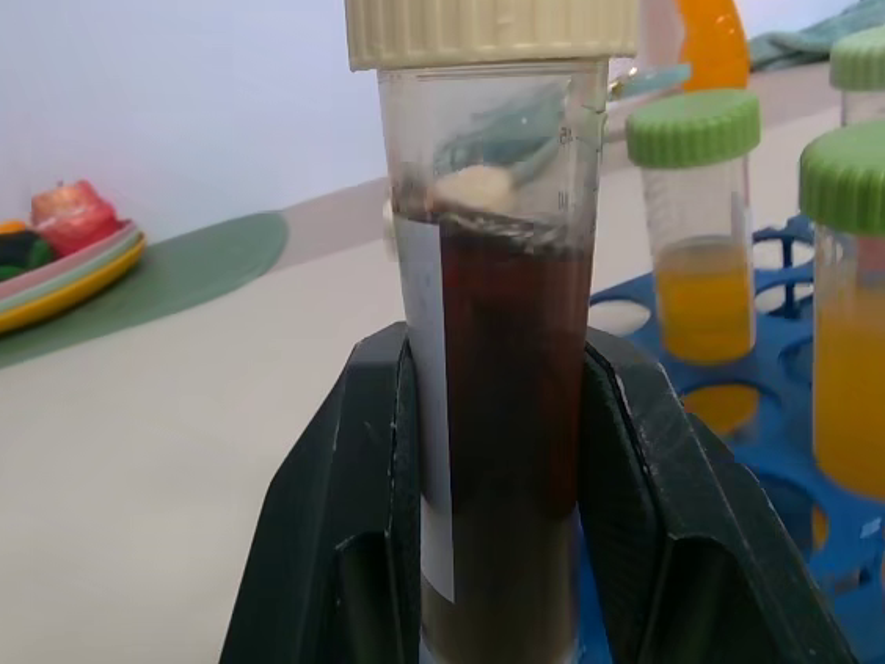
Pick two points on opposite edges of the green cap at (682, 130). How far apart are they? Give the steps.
Physical size: about 3.2 cm
Endpoints: (626, 137), (759, 122)
Size in pixels = sqrt((759 - 626)^2 + (137 - 122)^2) = 134 px
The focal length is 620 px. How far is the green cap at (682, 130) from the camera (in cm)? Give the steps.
Distance = focal length * physical size / size in pixels = 620 * 3.2 / 134 = 14.8 cm
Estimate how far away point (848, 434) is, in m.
0.127
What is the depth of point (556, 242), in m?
0.070
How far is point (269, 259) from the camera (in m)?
0.498
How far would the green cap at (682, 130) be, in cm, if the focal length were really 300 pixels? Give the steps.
Distance = focal length * physical size / size in pixels = 300 * 3.2 / 134 = 7.2 cm
